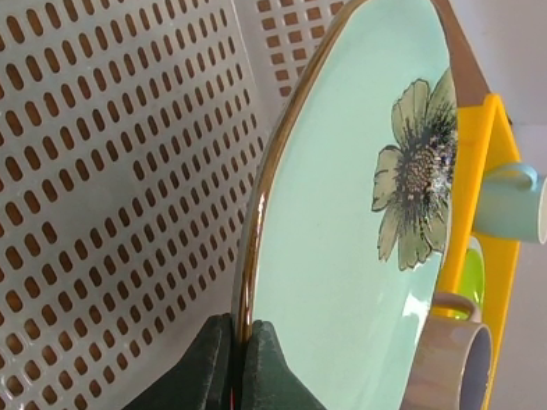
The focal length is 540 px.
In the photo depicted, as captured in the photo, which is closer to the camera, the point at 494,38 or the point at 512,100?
the point at 494,38

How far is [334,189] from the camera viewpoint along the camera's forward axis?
190 millimetres

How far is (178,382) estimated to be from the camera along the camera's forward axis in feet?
0.309

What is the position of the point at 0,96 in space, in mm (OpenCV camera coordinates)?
(-107, -43, 215)

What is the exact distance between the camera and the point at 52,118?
23.3cm

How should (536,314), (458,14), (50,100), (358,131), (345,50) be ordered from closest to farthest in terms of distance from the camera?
(345,50) → (358,131) → (50,100) → (458,14) → (536,314)

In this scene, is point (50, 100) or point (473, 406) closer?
point (50, 100)

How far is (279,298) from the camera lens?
0.164 m

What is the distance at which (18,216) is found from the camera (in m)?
0.223

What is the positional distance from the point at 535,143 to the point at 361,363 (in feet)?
2.675

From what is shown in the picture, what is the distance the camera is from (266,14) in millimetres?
319

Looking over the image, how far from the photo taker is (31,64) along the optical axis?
8.84 inches

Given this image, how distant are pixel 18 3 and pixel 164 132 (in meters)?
0.090

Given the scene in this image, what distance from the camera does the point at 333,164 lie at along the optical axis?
18.4 cm

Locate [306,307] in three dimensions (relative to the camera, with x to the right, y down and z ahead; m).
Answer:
(0.012, 0.035, 0.185)

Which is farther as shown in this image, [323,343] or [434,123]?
[434,123]

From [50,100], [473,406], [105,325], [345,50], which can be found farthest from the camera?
[473,406]

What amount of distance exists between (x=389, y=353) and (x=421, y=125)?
0.109 metres

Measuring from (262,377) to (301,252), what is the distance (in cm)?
7.9

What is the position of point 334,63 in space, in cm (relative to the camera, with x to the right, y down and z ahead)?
(1.7, -4.0, 15.7)

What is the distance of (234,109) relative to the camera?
12.86 inches

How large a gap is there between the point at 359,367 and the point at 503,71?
2.278 feet

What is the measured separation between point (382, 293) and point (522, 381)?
69.0 cm
